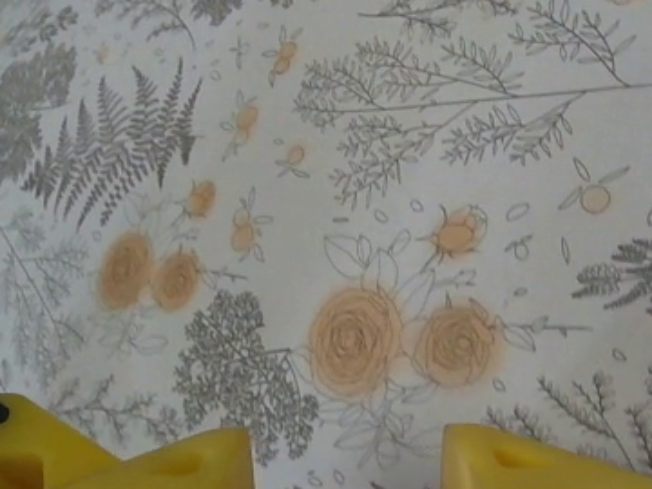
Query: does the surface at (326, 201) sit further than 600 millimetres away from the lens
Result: No.
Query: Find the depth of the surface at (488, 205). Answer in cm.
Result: 24.3 centimetres.
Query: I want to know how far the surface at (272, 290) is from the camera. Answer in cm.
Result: 29.2 centimetres.
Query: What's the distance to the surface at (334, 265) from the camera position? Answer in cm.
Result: 27.6 centimetres.
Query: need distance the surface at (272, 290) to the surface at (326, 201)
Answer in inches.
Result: 1.7 inches.
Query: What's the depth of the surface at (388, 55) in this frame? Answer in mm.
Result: 291 millimetres.
